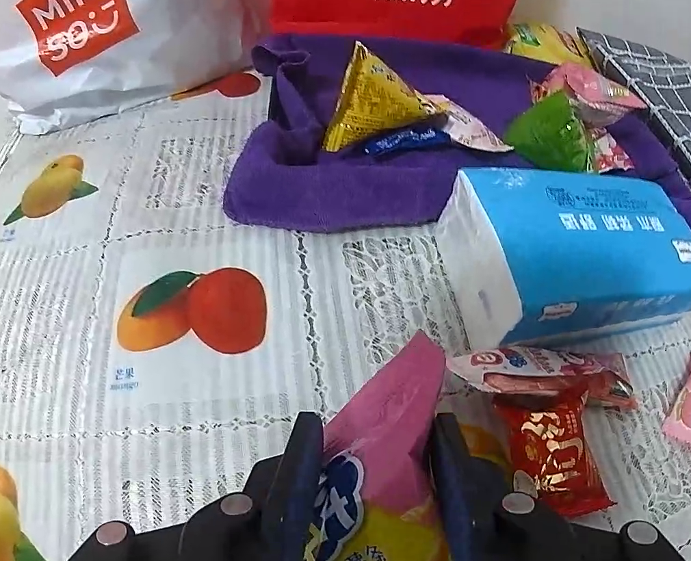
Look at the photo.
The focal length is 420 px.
Give me the range from the camera to the green packet at pixel 554,131.
Roughly 25.7 cm
What's the distance from my viewpoint to the pink snack bag at pixel 376,527?
Roughly 8.8 cm
For this photo, is the purple towel at pixel 328,185 or the point at 455,56 closer to the camera?
The purple towel at pixel 328,185
9 cm: is the red-and-white wrapper at pixel 540,373 farther than that from the camera? Reply YES or NO.
YES
From the camera's point of view, is the yellow pyramid pack at pixel 376,100 or the point at 533,373 farther away?
The yellow pyramid pack at pixel 376,100
what is distance of the point at 589,556 to the camera
Roughly 5.7 cm
